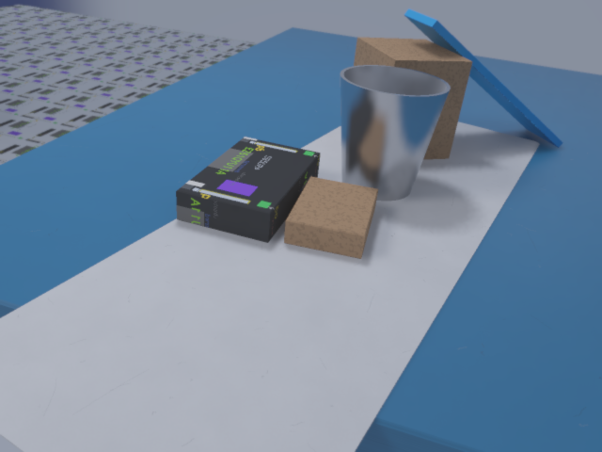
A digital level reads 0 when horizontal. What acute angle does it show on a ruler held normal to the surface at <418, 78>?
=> ~9 deg
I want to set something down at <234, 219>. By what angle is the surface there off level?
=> ~90 deg
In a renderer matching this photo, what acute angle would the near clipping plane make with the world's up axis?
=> ~30 deg
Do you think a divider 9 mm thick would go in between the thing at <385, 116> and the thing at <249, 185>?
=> Yes
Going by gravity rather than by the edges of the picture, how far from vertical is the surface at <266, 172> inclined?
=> ~90 deg
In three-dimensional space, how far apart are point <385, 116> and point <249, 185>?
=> ~119 mm
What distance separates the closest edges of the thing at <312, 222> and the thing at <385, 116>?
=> ~15 mm
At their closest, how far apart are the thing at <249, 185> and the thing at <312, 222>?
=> ~4 mm
